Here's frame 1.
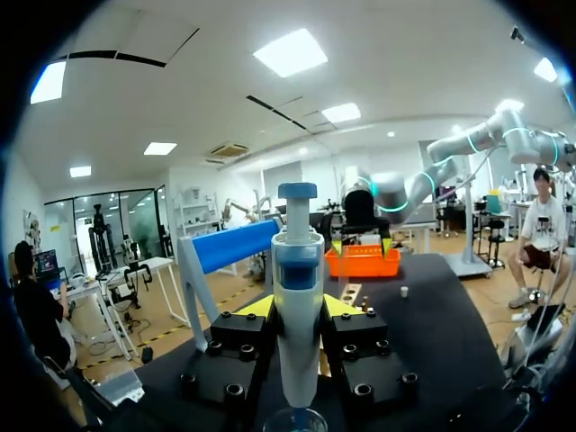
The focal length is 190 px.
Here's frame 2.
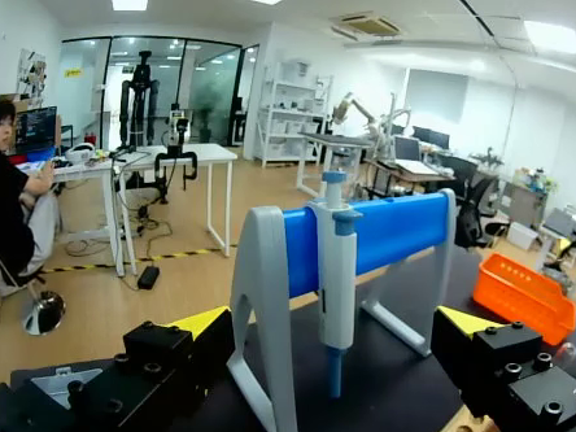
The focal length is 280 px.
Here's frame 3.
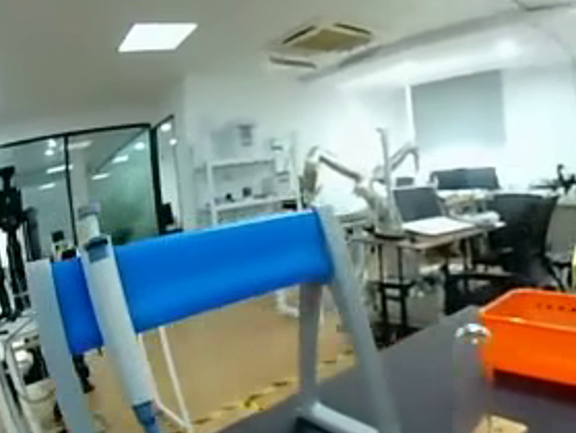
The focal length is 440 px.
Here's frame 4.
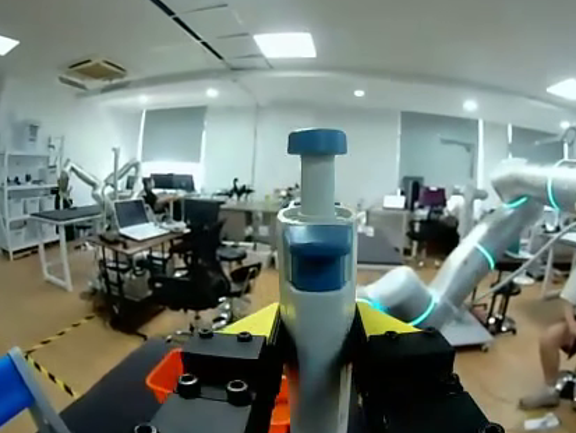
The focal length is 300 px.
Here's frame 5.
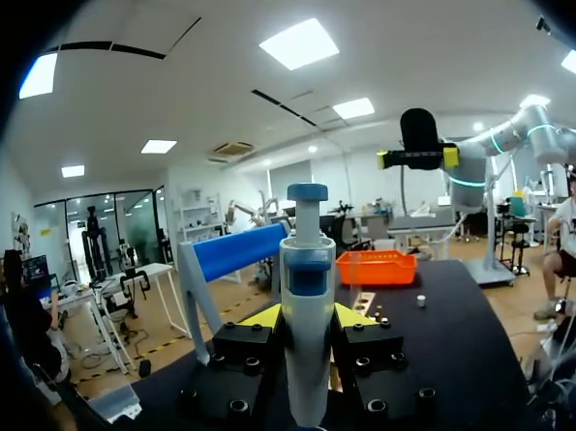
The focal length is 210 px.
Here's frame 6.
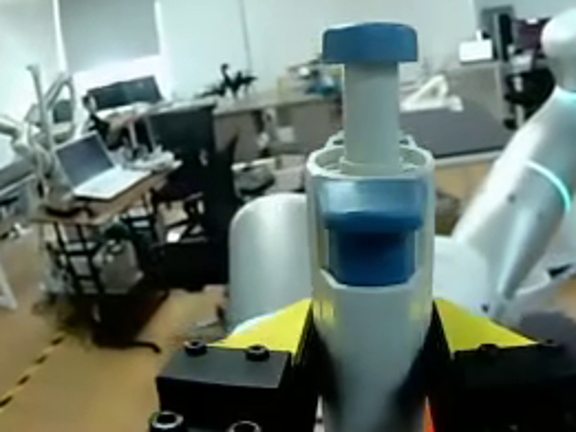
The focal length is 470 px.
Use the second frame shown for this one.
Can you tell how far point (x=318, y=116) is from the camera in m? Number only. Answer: 4.77
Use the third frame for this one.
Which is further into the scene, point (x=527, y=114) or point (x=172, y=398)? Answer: point (x=527, y=114)
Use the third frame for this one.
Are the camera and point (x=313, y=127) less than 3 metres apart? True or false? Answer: false
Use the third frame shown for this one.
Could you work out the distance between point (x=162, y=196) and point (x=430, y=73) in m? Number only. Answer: 3.97
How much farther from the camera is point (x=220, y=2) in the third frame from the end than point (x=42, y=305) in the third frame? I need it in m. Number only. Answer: 1.62
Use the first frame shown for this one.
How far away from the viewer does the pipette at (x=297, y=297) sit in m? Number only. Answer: 0.09
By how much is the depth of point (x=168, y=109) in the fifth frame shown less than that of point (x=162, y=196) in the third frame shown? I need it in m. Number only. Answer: 3.84
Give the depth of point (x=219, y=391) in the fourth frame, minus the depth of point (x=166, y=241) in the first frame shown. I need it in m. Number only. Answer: -4.83
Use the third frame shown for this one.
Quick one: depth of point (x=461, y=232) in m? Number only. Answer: 2.21
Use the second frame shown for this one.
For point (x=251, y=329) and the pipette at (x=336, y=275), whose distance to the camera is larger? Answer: point (x=251, y=329)
